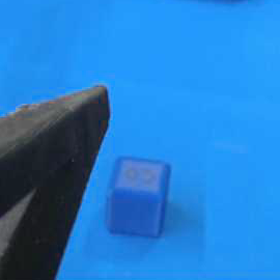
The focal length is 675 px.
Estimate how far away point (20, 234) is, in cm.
12.2
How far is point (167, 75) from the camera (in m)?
0.624
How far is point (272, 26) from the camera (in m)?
0.714
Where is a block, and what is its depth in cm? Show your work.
Location: (139, 195)
Endpoints: (133, 236), (143, 160)
Span in the image = sqrt((143 - 133)^2 + (236 - 160)^2) = 77 px
Actual span: about 5.5 cm
Depth = focal length * actual span / span in the image = 675 * 5.5 / 77 = 48.2 cm
